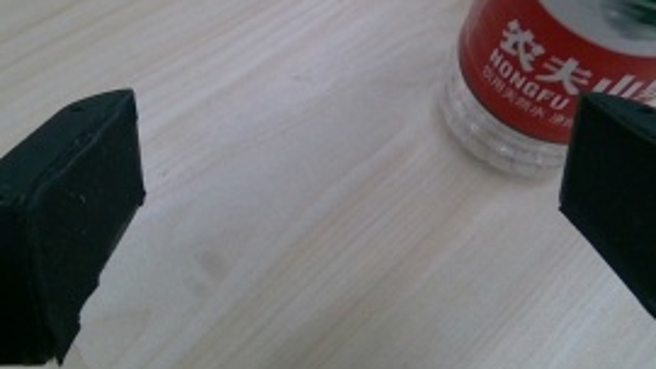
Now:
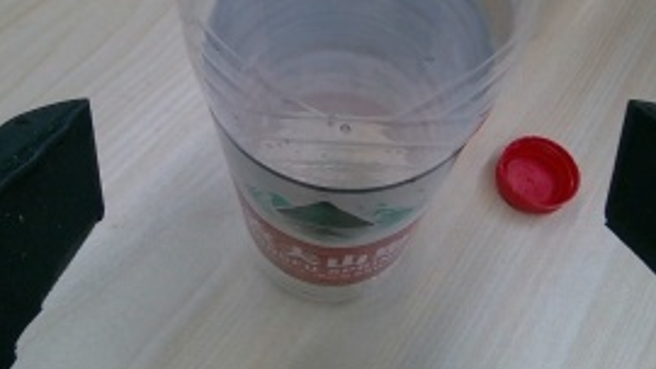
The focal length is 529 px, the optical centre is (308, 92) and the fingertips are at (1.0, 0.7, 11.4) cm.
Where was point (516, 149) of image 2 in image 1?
out of view
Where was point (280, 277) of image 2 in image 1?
[479, 138]
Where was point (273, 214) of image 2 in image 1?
out of view
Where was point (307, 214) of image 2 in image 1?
out of view
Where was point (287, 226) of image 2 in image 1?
[596, 17]
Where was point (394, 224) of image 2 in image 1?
out of view
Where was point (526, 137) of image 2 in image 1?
out of view
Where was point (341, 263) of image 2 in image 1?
[608, 91]
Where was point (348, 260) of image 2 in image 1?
[619, 87]
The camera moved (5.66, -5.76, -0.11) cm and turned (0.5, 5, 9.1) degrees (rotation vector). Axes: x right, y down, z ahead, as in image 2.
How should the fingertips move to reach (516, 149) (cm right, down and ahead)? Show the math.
In image 1: out of view, so can't triangulate
Depth ≈ 23.2 cm
Right of the camera = (x − centre x) × depth / focal length = (516 − 308) × 23.2 / 529 = 9.1 cm
Down from the camera = (y − centre y) × depth / focal length = (149 − 92) × 23.2 / 529 = 2.5 cm
Offset = (right, down, depth) − fingertips = (9.1, 2.5, 23.2) − (1.0, 0.7, 11.4) = (8.1, 1.8, 11.8) cm
Between the fingers? no
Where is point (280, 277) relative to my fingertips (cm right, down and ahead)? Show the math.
In image 1: (479, 138)
Lens distortion: small
With the camera's turn undone = (479, 138) rotated by (-0.5, -5, -9.1) degrees = (435, 118)
Disparity in y = 118 − 277 = -159 px
Pixels from centre = 118 − 92 = 26 px
Depth = (focal length × move down − pixels from centre × move ahead) / disparity = (529 × (-5.76) − 26 × (-0.11)) / (-159) = (-3047.04 − (-2.86)) / (-159) = -3044.18 / (-159) = 19.1 cm
Right of the camera = (x − centre x) × depth / focal length = (280 − 308) × 19.1 / 529 = -1.0 cm
Down from the camera = (y − centre y) × depth / focal length = (277 − 92) × 19.1 / 529 = 6.7 cm
Offset = (right, down, depth) − fingertips = (-1.0, 6.7, 19.1) − (1.0, 0.7, 11.4) = (-2.0, 6.0, 7.7) cm
Between the fingers? no
